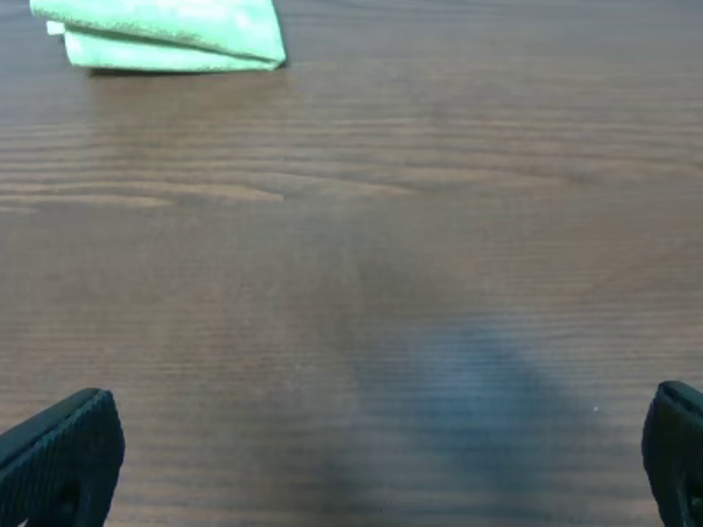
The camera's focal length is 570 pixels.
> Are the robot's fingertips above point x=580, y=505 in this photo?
Yes.
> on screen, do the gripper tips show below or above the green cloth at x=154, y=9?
The gripper tips appear below the green cloth at x=154, y=9 in the frame.
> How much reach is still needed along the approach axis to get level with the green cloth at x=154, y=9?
It's 325mm.
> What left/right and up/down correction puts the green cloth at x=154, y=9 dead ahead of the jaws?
Shift 144mm to the left and 26mm up.
